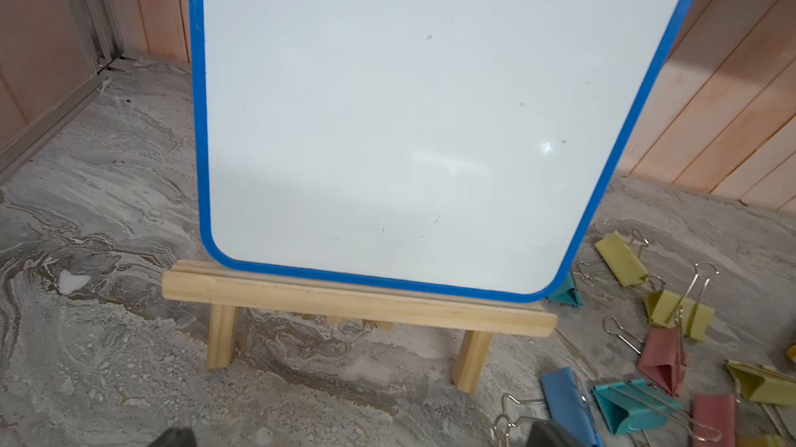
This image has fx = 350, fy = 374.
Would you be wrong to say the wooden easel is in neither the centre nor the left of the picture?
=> yes
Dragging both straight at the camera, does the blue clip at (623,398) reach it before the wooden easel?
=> no
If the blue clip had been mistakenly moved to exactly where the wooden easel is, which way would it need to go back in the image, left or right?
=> right
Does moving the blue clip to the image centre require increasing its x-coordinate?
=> no
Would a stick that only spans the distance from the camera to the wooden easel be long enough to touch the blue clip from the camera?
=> no
